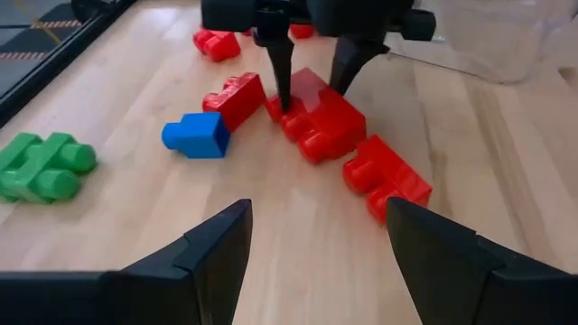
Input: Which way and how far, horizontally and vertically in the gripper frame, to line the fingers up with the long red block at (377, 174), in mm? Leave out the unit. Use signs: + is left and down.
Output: [-55, 26]
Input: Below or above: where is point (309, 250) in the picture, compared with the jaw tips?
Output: below
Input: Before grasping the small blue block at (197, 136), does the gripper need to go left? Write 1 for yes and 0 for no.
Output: 1
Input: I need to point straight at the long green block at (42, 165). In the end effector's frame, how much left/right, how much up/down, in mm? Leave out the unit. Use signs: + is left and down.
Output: [236, 34]
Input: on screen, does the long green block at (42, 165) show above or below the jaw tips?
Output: above
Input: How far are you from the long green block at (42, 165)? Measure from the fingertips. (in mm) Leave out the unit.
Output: 282
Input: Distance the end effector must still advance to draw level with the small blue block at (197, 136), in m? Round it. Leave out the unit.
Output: 0.16
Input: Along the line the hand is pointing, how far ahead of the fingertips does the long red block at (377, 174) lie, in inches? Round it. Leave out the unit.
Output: 4
